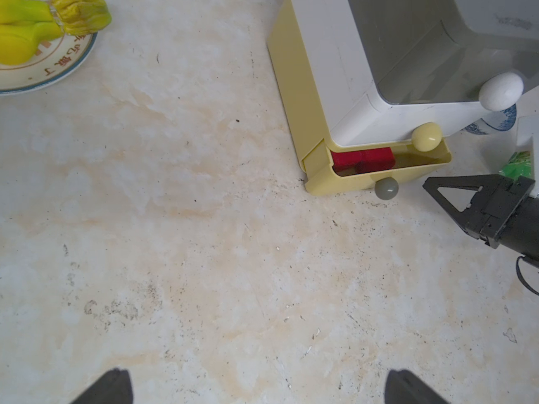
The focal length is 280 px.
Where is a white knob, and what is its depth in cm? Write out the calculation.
Location: (503, 88)
Endpoints: (492, 77), (510, 106)
Size in the image = sqrt((510 - 492)^2 + (106 - 77)^2) = 34 px
Actual size: about 2.7 cm
Depth = focal length * actual size / size in the image = 280 * 2.7 / 34 = 22.2 cm
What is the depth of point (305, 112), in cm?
32.3
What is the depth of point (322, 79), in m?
0.29
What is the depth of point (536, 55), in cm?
21.7
